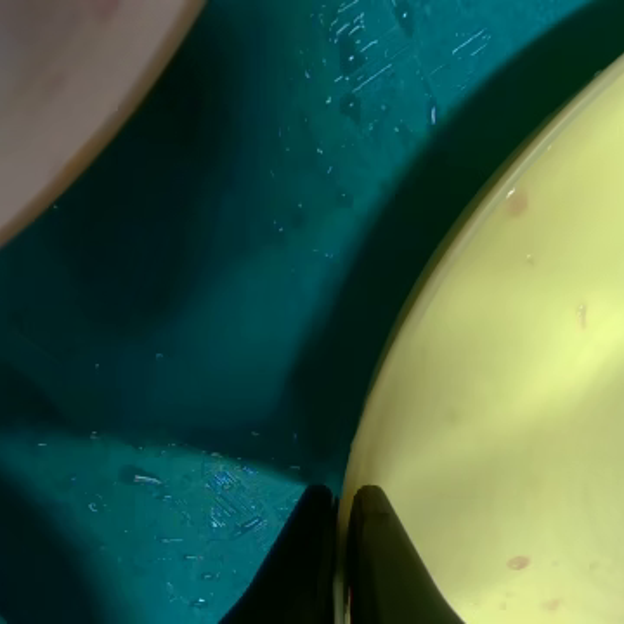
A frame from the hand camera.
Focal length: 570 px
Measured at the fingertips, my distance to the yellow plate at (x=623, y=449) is 5.8 cm.
